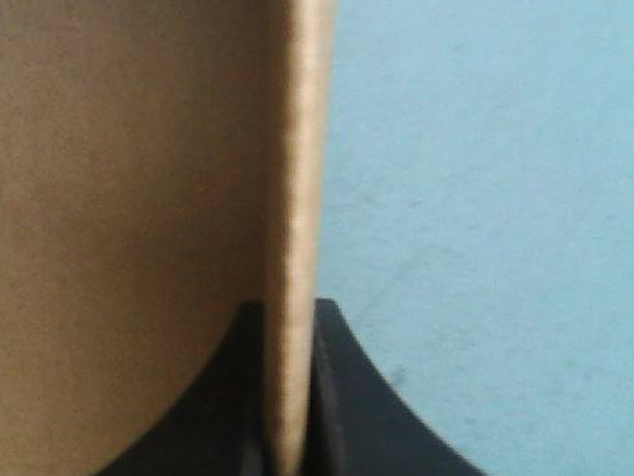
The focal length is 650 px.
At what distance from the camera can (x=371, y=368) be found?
3.81 inches

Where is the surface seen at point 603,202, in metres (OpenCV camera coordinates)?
(0.129, -0.017, 0.303)

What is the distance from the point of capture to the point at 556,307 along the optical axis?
30.5 centimetres

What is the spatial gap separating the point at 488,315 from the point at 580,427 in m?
0.069

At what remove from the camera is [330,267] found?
28.2 centimetres

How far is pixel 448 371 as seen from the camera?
0.978ft

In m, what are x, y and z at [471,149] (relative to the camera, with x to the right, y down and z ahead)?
(0.067, -0.039, 0.288)

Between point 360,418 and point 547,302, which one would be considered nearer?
point 360,418

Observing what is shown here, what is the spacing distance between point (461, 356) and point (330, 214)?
3.42 inches

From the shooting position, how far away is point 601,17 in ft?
0.956

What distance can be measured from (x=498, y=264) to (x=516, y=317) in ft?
0.082

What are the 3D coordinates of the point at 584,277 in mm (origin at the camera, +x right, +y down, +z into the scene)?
(120, 17, 306)

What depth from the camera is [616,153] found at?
0.302m

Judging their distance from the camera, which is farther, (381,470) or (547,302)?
(547,302)

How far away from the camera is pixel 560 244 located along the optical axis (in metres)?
0.302

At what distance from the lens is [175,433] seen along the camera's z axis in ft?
0.257

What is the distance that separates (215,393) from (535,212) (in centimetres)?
23.9

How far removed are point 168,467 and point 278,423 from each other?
19 mm

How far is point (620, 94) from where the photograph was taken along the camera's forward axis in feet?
0.978

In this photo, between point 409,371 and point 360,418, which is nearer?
point 360,418

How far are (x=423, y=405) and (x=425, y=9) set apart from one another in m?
0.172
